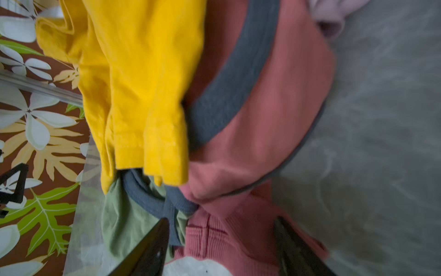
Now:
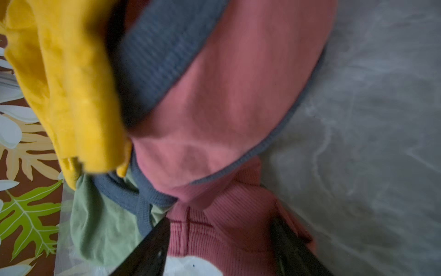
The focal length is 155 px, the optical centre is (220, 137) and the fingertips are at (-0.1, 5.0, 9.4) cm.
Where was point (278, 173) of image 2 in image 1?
[286, 193]
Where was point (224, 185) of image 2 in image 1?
[242, 202]
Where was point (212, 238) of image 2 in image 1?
[227, 244]
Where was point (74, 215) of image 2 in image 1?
[105, 216]
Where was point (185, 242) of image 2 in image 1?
[204, 245]
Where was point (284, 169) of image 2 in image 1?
[292, 190]
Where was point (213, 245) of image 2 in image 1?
[227, 250]
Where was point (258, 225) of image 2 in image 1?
[269, 236]
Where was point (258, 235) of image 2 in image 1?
[264, 244]
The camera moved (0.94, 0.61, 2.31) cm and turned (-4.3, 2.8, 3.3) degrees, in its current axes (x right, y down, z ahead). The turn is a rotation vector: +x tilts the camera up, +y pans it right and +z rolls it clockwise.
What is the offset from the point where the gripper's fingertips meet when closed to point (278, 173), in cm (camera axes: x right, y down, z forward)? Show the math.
Same point in image 1: (286, 193)
Lens distortion: small
Corrected for the turn = (286, 193) rotated by (4.3, -2.8, -3.3) degrees = (278, 176)
Disparity in y = 176 - 173 = 3 px, too small to triangulate
Depth ≈ 10.2 cm
Right of the camera ≈ 3.8 cm
Down from the camera ≈ 2.2 cm
Offset = (right, down, depth) - fingertips = (3.8, 2.2, 10.2) - (-0.1, 5.0, 9.4) = (3.9, -2.8, 0.8) cm
Between the fingers? no
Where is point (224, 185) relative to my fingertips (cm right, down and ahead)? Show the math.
Same point in image 1: (242, 202)
Lens distortion: small
Corrected for the turn = (242, 202) rotated by (4.3, -2.8, -3.3) degrees = (237, 187)
Disparity in x = 237 - 224 = 13 px
Pixels from centre = 237 - 220 = 17 px
Depth = (focal length · move right - pixels from centre · move ahead) / disparity = (155 · 0.94 - 17 · 2.31) / 13 = (145.7 - 39.27) / 13 = 106.43 / 13 = 8.2 cm
Right of the camera = (x - centre x) · depth / focal length = (224 - 220) · 8.2 / 155 = 0.2 cm
Down from the camera = (y - centre y) · depth / focal length = (185 - 137) · 8.2 / 155 = 2.5 cm
Offset = (right, down, depth) - fingertips = (0.2, 2.5, 8.2) - (-0.1, 5.0, 9.4) = (0.3, -2.5, -1.2) cm
Between the fingers? no
